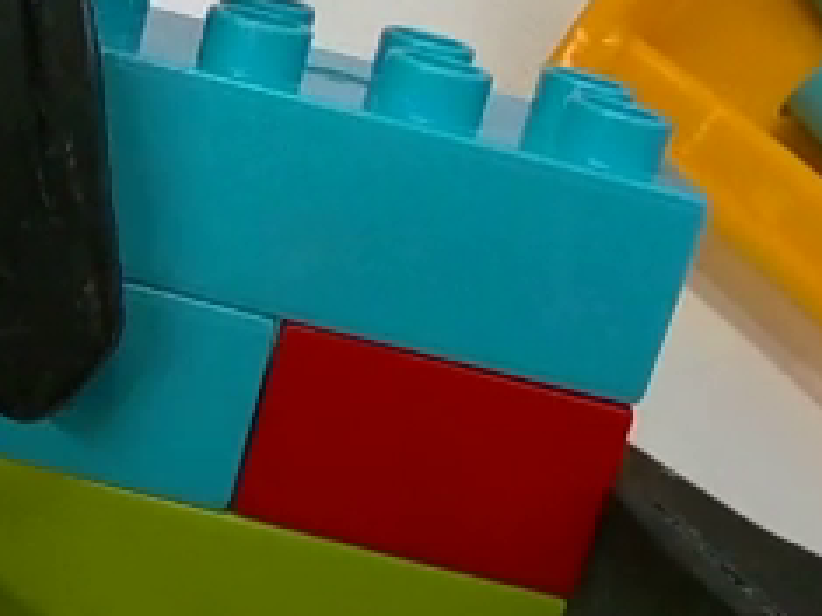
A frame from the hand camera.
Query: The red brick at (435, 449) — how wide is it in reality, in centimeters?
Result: 1.9 centimeters.
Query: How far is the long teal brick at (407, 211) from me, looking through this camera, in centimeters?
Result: 11.6 centimeters.
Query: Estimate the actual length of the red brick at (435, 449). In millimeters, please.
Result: 32 millimeters.
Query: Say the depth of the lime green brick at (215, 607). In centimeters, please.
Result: 12.7 centimeters.
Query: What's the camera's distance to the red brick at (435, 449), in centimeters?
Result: 12.1 centimeters.
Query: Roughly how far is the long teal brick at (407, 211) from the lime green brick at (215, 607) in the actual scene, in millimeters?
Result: 41 millimeters.
